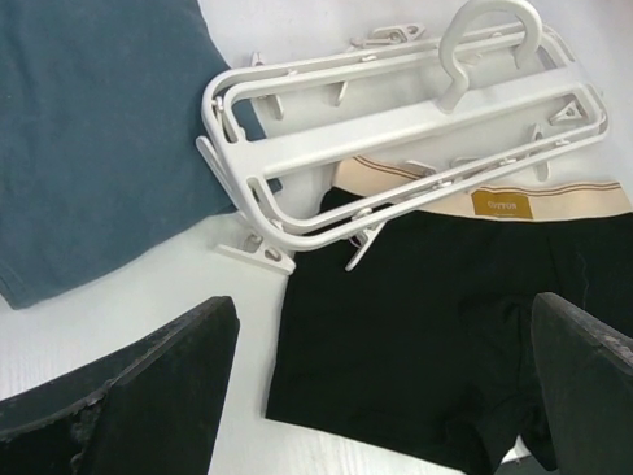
Operator: How far are the gripper fingertips from the underwear seen at (406, 377) (inches)? A rough figure will do.
Robot: 10 inches
Operator: In the direction the gripper is pointing, how far off is the blue-grey cloth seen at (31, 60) (inches)? A rough figure will do.
Robot: 8 inches
Operator: What's the remaining forward stroke to the waistband seen at (577, 201) (inches)? A rough figure will do.
Robot: 10 inches
Operator: How far sideways must you move the gripper to be aligned with the waistband seen at (577, 201) (inches)? A rough figure will do.
Robot: 7 inches right
